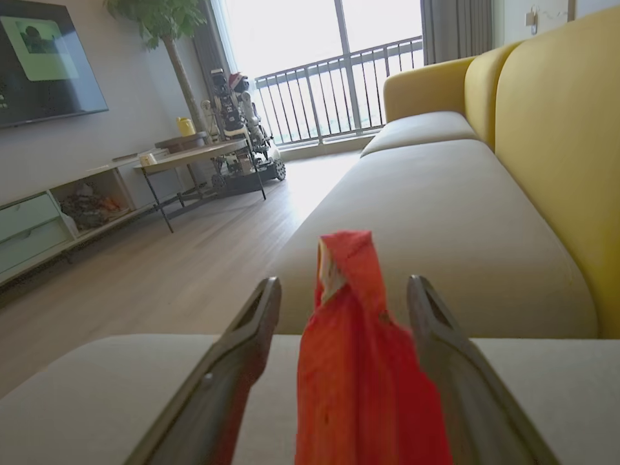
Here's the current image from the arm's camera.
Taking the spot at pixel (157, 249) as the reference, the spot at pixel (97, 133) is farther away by 0.60 metres.
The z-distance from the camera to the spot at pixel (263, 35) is 3.78 metres.
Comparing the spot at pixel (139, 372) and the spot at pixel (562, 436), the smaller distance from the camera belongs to the spot at pixel (562, 436).
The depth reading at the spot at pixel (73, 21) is 2.55 metres.
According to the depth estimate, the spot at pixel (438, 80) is 2.33 metres from the camera.
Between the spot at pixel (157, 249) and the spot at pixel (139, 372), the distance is 1.82 metres.
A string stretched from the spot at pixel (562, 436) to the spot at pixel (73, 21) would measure 3.50 metres.
